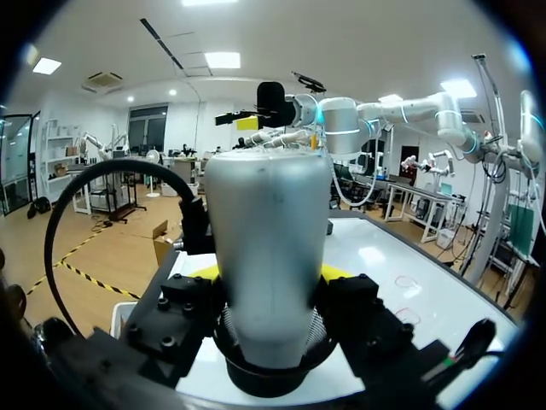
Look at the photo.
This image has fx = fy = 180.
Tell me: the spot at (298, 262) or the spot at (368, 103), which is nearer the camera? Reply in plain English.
Should be the spot at (298, 262).
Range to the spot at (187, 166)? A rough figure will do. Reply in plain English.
Looks like 3.6 metres.
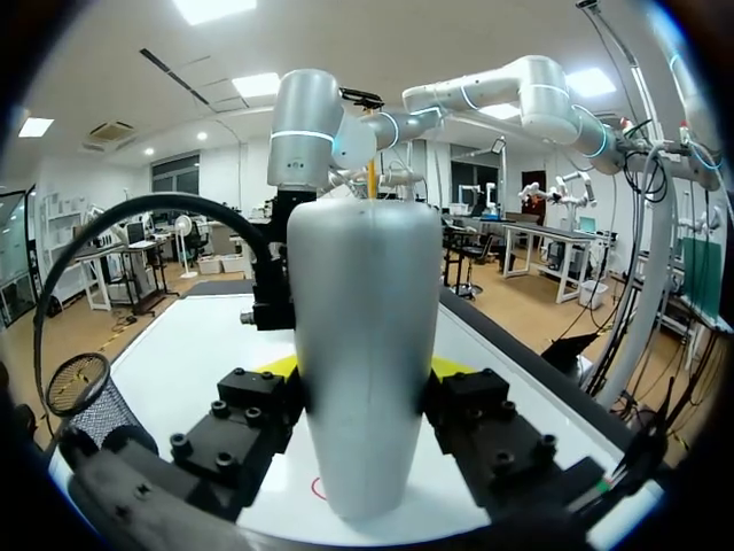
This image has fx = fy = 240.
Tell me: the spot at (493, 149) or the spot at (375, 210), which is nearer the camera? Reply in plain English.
Should be the spot at (375, 210).
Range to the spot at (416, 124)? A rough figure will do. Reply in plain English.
Looks like 0.6 metres.
